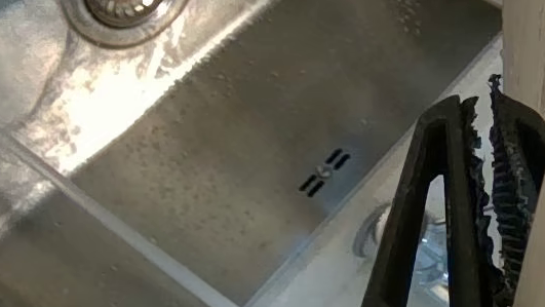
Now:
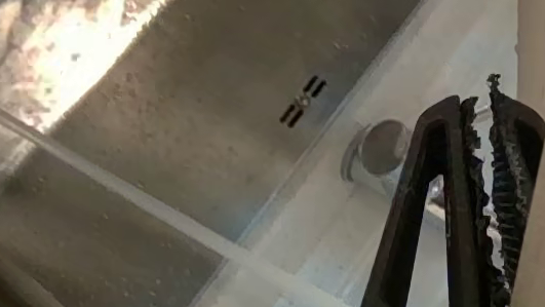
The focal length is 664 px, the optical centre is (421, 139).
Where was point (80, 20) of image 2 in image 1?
[117, 69]
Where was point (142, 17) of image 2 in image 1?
[175, 73]
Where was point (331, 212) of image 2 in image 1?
[339, 286]
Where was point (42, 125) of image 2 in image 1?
[64, 168]
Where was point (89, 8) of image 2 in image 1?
[128, 59]
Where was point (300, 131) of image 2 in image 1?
[318, 203]
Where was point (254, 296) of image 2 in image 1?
out of view
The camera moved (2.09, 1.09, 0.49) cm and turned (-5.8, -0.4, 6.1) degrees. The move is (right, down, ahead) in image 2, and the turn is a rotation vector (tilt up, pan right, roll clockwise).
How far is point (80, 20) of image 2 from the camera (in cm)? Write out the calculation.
Match in image 1: (117, 69)
Lens distortion: small
With the camera's turn undone = (117, 69) rotated by (5.8, 0.4, -6.1) degrees = (109, 34)
Parallax in x = 109 − 80 = 29 px
Pixels from centre = 109 − 421 = -312 px
Depth = (focal length × move right − pixels from centre × move ahead) ÷ parallax = (664 × 2.09 − (-312) × 0.49) ÷ 29 = (1387.76 − (-152.88)) ÷ 29 = 1540.64 ÷ 29 = 53.1 cm
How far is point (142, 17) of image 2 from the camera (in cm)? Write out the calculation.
Match in image 1: (175, 73)
Lens distortion: small
With the camera's turn undone = (175, 73) rotated by (5.8, 0.4, -6.1) degrees = (168, 31)
Parallax in x = 168 − 142 = 26 px
Pixels from centre = 168 − 421 = -253 px
Depth = (focal length × move right − pixels from centre × move ahead) ÷ parallax = (664 × 2.09 − (-253) × 0.49) ÷ 26 = (1387.76 − (-123.97)) ÷ 26 = 1511.73 ÷ 26 = 58.1 cm
